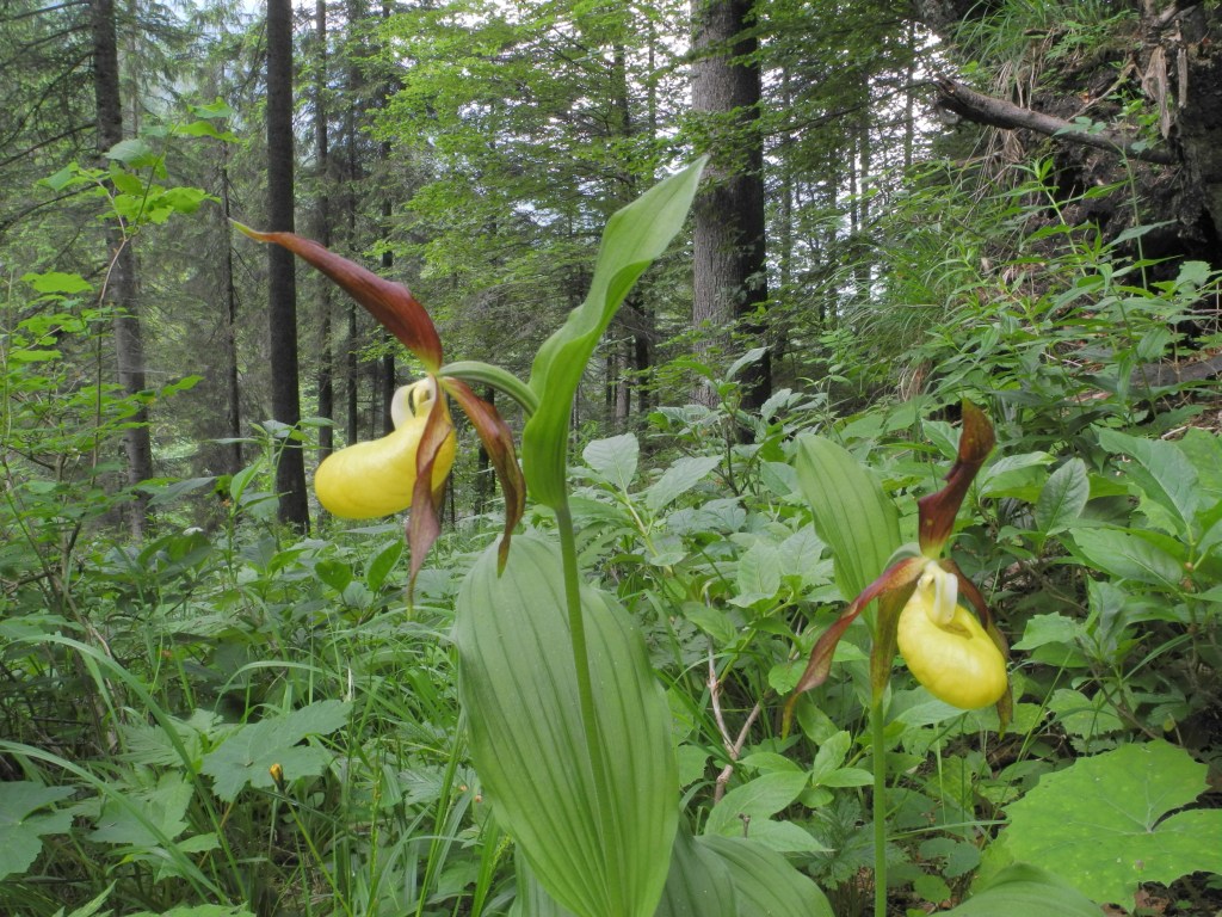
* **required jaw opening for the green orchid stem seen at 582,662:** 0.3 centimetres
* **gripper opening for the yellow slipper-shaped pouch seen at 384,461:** 1.8 centimetres
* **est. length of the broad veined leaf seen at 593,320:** 7.5 centimetres
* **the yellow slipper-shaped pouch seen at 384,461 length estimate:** 3.7 centimetres
